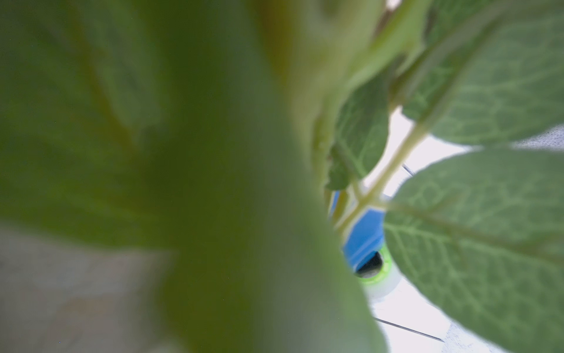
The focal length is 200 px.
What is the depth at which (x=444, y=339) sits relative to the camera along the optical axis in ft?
1.546
